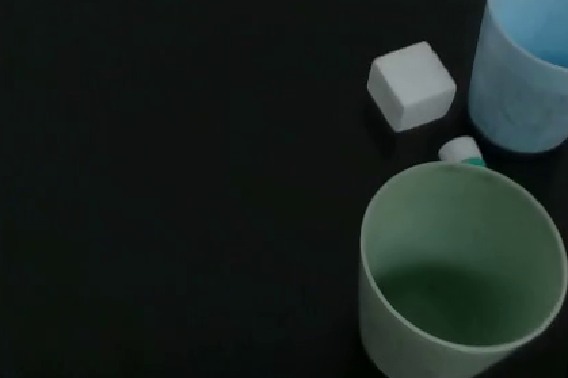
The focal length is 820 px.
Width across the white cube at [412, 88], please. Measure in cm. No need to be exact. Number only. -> 4
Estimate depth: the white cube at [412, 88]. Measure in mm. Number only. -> 440
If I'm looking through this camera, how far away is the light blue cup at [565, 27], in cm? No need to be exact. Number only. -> 43
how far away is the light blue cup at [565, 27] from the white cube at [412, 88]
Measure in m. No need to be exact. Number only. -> 0.09
